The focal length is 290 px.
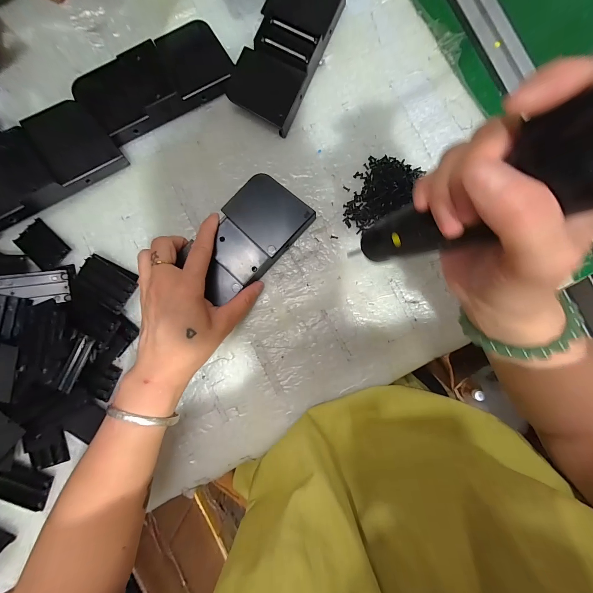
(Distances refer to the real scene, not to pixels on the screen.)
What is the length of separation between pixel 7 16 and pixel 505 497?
63.0 cm

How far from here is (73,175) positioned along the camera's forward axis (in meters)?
0.28

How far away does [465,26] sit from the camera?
0.31m

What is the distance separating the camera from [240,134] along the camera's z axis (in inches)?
11.93

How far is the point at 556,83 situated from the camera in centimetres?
9.8

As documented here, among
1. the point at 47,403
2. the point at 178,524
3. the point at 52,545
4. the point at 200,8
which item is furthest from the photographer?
the point at 178,524

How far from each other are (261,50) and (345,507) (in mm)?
399

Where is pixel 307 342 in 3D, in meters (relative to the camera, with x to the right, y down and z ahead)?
(0.011, 0.047, 0.300)

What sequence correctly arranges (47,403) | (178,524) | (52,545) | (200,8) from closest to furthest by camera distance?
(52,545) < (47,403) < (200,8) < (178,524)

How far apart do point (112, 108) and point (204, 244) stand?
17.8 cm

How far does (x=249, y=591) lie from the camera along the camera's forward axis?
16.3cm

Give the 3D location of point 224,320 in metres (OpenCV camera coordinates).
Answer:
(-0.065, 0.021, 0.262)

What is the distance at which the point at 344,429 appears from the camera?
265 millimetres

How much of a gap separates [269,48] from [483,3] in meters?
0.25

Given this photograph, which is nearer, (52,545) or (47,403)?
(52,545)

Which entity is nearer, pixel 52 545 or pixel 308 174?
pixel 52 545

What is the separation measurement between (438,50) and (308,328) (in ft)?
1.10

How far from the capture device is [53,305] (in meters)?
0.27

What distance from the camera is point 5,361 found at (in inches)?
10.18

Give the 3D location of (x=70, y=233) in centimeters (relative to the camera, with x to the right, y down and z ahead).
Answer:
(-24.0, -6.7, 30.2)

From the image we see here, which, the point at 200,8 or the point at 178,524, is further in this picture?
the point at 178,524

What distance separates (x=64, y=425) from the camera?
0.954 ft

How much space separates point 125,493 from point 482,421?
31.9 cm
